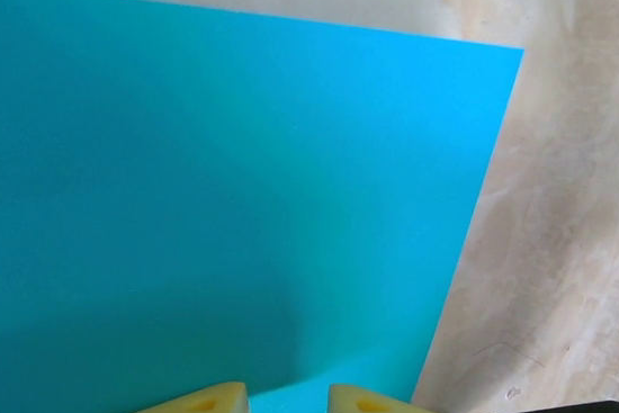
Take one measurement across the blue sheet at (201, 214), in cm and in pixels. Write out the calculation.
Physical size ≈ 6.7 cm
Endpoints: (179, 394), (226, 12)
Apparent size = √((226 - 179)² + (394 - 12)²) = 385 px
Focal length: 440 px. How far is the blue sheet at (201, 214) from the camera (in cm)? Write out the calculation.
Distance from the camera = focal length · physical size / apparent size = 440 · 6.7 / 385 = 7.7 cm
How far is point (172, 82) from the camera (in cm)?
6.5
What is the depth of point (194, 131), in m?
0.07
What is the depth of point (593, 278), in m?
0.21
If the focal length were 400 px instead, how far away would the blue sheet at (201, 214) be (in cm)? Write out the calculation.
Distance from the camera = focal length · physical size / apparent size = 400 · 6.7 / 385 = 7.0 cm
